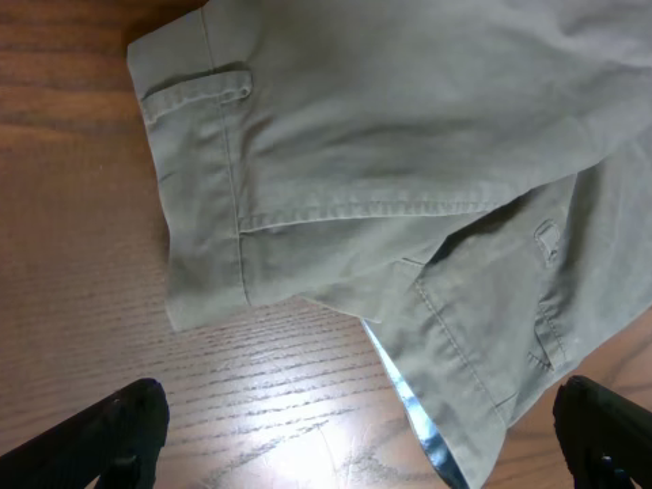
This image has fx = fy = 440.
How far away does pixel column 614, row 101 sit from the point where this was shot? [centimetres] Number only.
27.1
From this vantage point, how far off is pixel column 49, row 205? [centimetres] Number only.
21.8
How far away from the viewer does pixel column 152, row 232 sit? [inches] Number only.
9.0
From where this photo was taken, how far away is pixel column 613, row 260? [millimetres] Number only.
293
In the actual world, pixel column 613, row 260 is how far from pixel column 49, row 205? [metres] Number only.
0.342
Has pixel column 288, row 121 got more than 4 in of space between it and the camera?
Yes.
